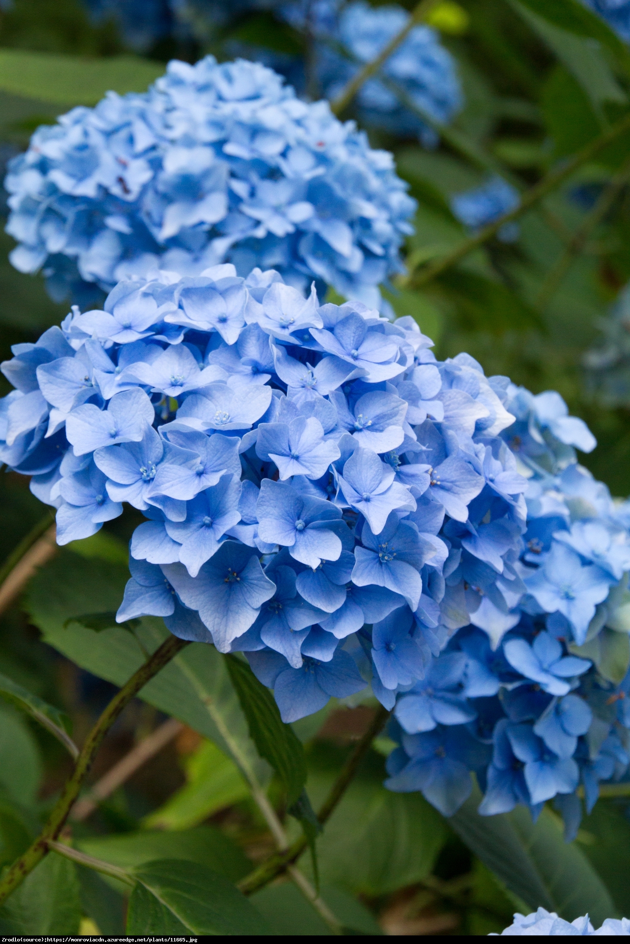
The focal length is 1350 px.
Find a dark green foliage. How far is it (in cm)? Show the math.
Location: (269, 729)
Edges: (228, 655), (299, 795)
Size in the image = √((299 - 228)² + (795 - 655)²) = 157 px
Real size ≈ 5.4 cm
Distance from the camera = focal length × real size / size in the image = 1350 × 5.4 / 157 = 46.4 cm
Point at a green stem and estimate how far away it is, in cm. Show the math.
Location: (322, 815)
Edges: (250, 893), (390, 712)
Size in the image = √((390 - 250)² + (893 - 712)²) = 229 px
Real size ≈ 9.0 cm
Distance from the camera = focal length × real size / size in the image = 1350 × 9.0 / 229 = 53.1 cm
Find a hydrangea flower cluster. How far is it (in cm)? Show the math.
Location: (207, 189)
Edges: (6, 183), (405, 192)
Size in the image = √((405 - 6)² + (192 - 183)²) = 399 px
Real size ≈ 17.0 cm
Distance from the camera = focal length × real size / size in the image = 1350 × 17.0 / 399 = 57.5 cm
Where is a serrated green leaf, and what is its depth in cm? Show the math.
Location: (124, 654)
Edges: (39, 571), (269, 770)
Size in the image = √((269 - 39)² + (770 - 571)²) = 304 px
Real size ≈ 13.4 cm
Distance from the camera = focal length × real size / size in the image = 1350 × 13.4 / 304 = 59.5 cm
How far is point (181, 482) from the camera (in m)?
0.416
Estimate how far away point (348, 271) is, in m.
0.587
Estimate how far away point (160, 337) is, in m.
0.448
